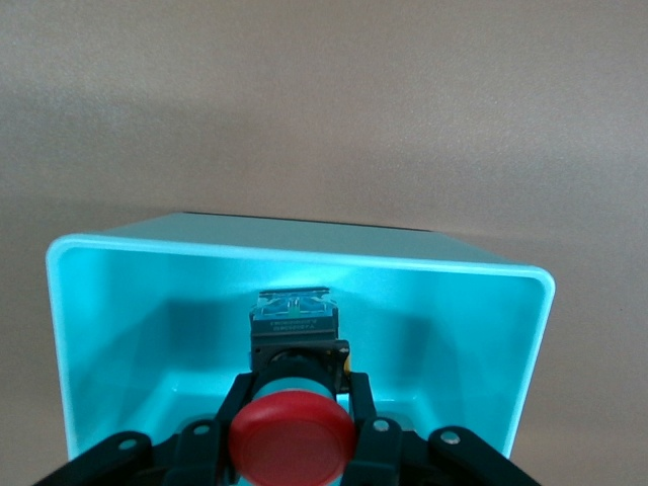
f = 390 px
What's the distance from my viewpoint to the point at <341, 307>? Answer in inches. The camera is 7.4 inches from the point at <341, 307>.
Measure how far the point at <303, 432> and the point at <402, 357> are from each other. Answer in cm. About 10.2 centimeters, straight-line.
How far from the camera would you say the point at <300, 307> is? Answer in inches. The point at <300, 307> sits about 6.4 inches away.
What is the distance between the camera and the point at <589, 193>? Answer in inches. About 7.2 inches.
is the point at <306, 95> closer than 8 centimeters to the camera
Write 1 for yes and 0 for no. 0
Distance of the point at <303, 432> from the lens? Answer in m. 0.107 meters from the camera.
